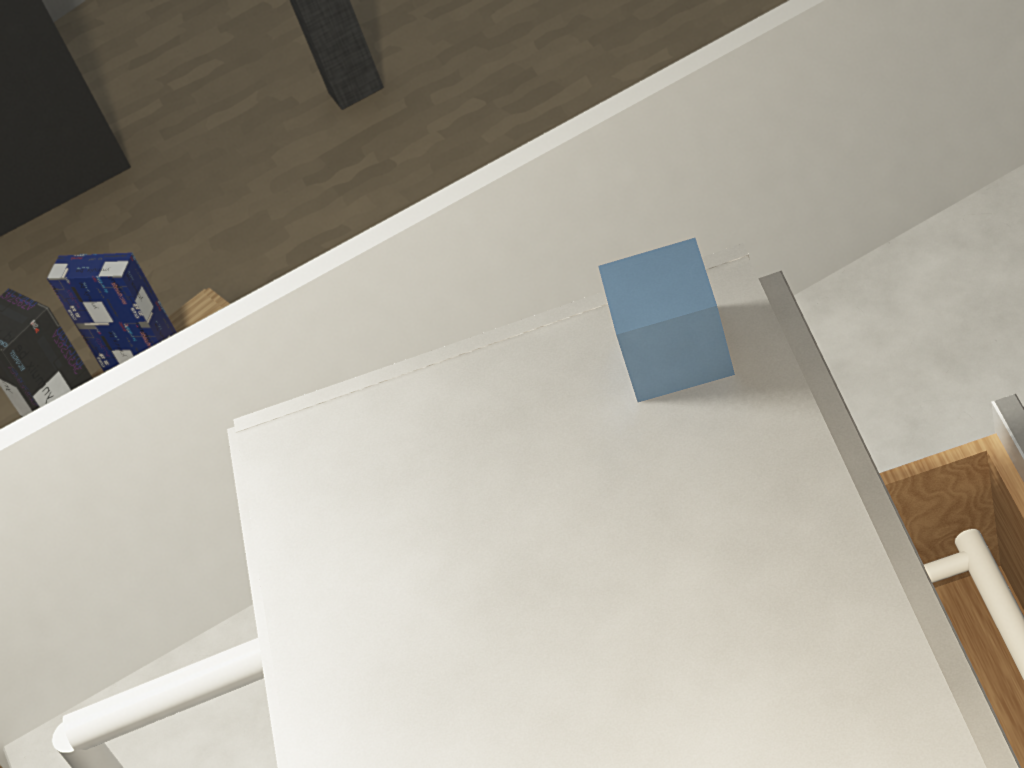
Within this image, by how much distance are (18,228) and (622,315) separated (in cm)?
299.7

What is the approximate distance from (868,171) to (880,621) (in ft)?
3.317

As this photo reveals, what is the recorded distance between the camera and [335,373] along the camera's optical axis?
1.490 meters

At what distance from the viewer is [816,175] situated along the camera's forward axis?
5.252 feet

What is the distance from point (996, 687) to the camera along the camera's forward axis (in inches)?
36.35

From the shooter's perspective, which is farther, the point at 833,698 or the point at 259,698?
the point at 259,698

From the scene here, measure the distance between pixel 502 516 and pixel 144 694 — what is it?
1.275 ft

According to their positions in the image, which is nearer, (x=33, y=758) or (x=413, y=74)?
(x=33, y=758)

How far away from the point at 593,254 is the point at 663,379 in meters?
0.789

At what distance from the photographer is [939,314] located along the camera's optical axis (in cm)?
161.9

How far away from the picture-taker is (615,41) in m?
3.479

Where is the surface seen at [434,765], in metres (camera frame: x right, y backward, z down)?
(-0.027, -0.674, 0.135)

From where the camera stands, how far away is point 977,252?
1656 millimetres

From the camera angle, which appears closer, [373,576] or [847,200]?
[373,576]

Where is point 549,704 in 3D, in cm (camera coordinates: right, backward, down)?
(1.3, -67.9, 11.4)

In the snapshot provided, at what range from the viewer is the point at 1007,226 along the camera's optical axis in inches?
65.62

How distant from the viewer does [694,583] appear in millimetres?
697
